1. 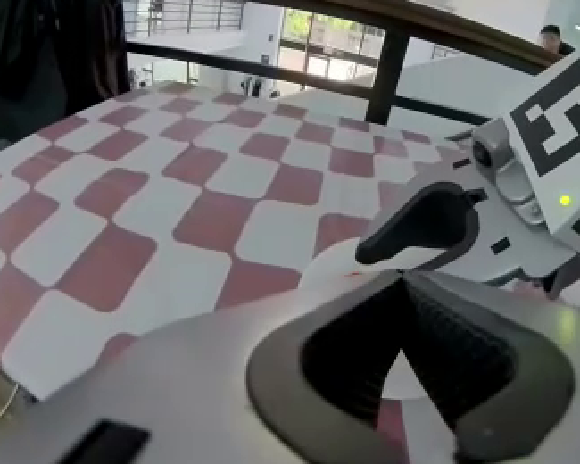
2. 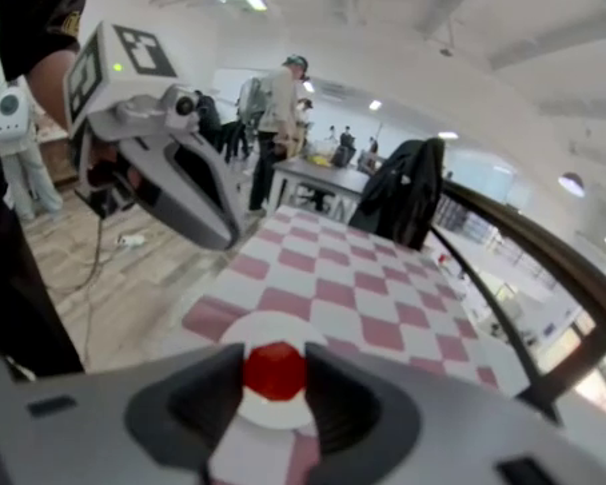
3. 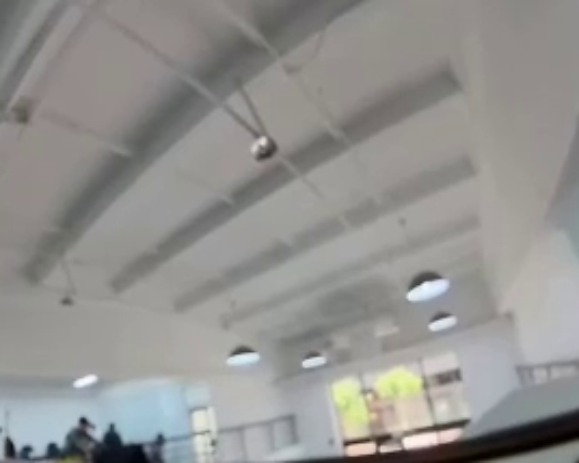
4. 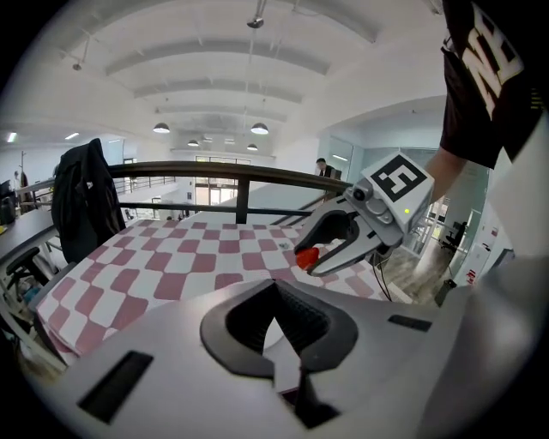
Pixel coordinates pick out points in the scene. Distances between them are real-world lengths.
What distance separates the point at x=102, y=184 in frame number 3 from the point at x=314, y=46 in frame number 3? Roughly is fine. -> Close to 240cm.
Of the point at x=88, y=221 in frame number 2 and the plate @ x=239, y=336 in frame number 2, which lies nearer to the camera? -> The plate @ x=239, y=336 in frame number 2, it seems.
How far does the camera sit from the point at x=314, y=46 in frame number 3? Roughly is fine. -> 249cm or so.
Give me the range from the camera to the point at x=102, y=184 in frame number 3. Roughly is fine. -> Looks like 319cm.
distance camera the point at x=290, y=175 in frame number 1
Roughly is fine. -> 37cm from the camera.
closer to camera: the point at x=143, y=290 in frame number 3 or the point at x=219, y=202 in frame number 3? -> Closer: the point at x=219, y=202 in frame number 3
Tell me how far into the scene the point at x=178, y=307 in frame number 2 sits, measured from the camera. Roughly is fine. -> The camera is 101cm from the point at x=178, y=307 in frame number 2.
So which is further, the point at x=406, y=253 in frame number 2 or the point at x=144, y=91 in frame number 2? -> Looks like the point at x=406, y=253 in frame number 2.
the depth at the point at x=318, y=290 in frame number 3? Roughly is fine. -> Estimated at 617cm.
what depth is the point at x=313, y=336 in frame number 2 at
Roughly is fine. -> It's 28cm away.
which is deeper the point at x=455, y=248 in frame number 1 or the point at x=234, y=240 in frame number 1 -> Probably the point at x=234, y=240 in frame number 1.
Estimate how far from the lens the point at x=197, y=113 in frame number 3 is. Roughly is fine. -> 275cm or so.
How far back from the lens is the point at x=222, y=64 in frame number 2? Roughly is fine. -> Roughly 340cm from the viewpoint.
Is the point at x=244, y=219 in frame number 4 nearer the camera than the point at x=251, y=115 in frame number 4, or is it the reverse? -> The point at x=244, y=219 in frame number 4 is nearer.
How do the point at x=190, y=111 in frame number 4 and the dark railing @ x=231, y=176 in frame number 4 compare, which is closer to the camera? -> Should be the dark railing @ x=231, y=176 in frame number 4.
